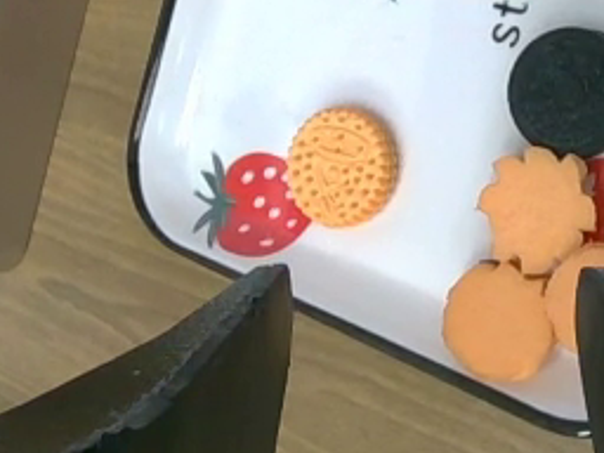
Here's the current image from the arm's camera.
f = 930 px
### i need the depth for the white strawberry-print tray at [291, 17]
roughly 39.4 cm

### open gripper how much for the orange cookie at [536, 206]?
roughly 3.7 cm

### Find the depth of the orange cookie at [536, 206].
roughly 32.0 cm

